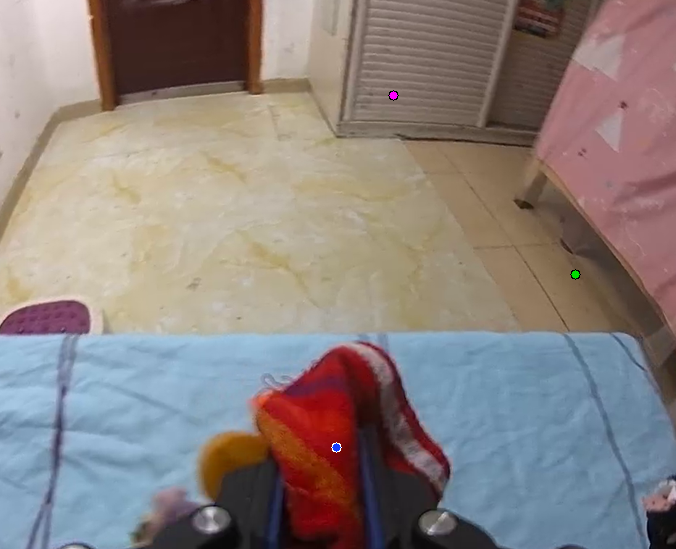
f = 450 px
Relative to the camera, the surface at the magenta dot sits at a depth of 200 centimetres.
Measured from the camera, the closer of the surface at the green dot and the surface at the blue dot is the surface at the blue dot.
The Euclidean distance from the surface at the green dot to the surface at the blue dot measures 178 centimetres.
